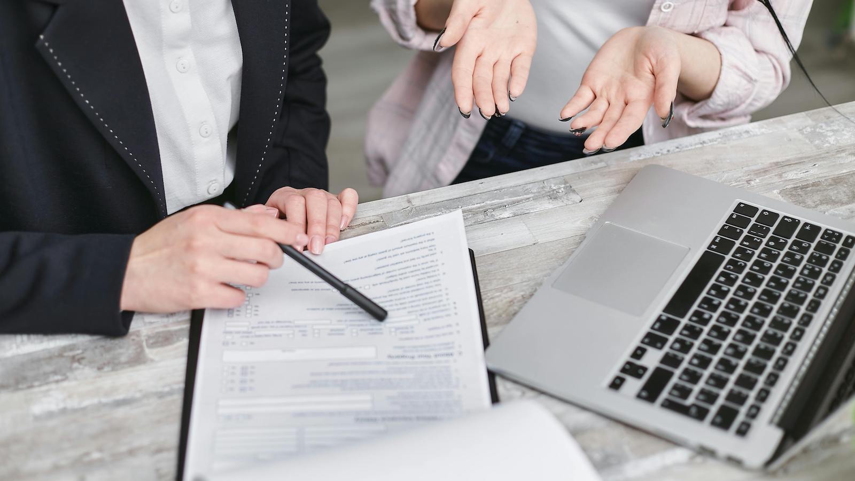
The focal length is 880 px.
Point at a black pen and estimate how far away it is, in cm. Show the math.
Location: (331, 280)
Edge pixels: (223, 205), (386, 316)
Size in the image = √((386 - 223)² + (316 - 205)²) = 197 px
Physical size ≈ 13.9 cm
Depth = focal length × physical size / size in the image = 880 × 13.9 / 197 = 62.1 cm
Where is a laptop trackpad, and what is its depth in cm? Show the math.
Location: (621, 268)
Edge pixels: (552, 284), (684, 256)
Size in the image = √((684 - 552)² + (284 - 256)²) = 135 px
Physical size ≈ 10.0 cm
Depth = focal length × physical size / size in the image = 880 × 10.0 / 135 = 65.2 cm
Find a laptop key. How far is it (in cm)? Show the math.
Location: (694, 284)
Edge pixels: (671, 314), (716, 253)
Size in the image = √((716 - 671)² + (314 - 253)²) = 76 px
Physical size ≈ 5.5 cm
Depth = focal length × physical size / size in the image = 880 × 5.5 / 76 = 63.7 cm
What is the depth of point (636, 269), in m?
0.649
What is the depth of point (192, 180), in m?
0.834
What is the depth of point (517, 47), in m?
0.792
